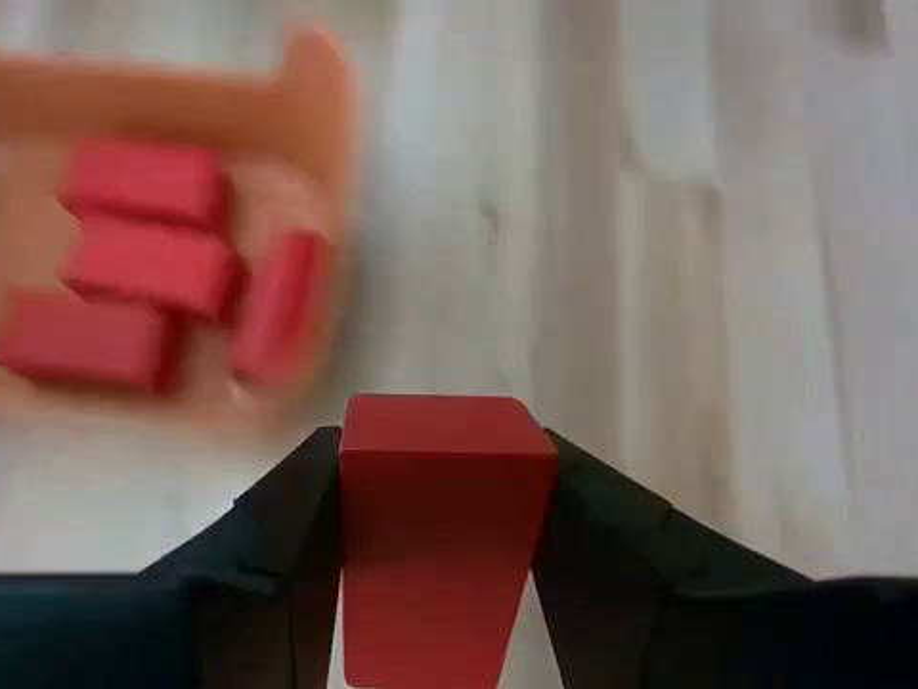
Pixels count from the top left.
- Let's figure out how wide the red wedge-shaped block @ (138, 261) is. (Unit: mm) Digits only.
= 30
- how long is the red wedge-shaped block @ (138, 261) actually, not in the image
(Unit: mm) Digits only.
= 60
